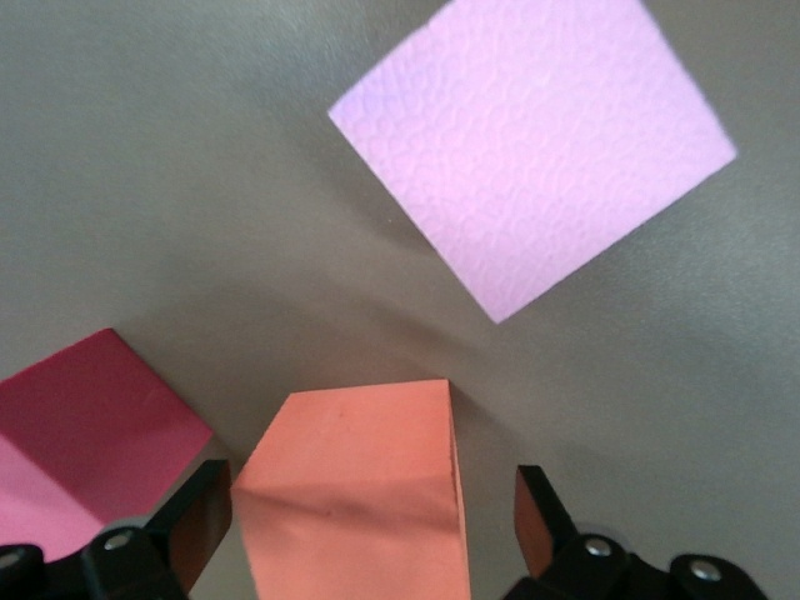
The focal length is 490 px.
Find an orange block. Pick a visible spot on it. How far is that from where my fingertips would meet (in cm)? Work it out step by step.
Where the fingertips would meet: pixel (373, 488), depth: about 16.4 cm
Orange block: pixel (355, 488), depth: about 12.9 cm
Ahead = object depth - fingertip depth = 12.9 - 16.4 = -3.5 cm
Right of the fingertips: about -0.3 cm
Down from the fingertips: about -1.3 cm
Distance = sqrt(ahead^2 + right^2 + down^2) = sqrt((-3.5)^2 + (-0.3)^2 + (-1.3)^2) = 3.7 cm
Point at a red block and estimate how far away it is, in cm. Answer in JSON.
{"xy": [93, 413], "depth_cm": 16.1}
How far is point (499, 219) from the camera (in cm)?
10.4
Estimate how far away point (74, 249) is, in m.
0.181
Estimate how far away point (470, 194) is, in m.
0.104
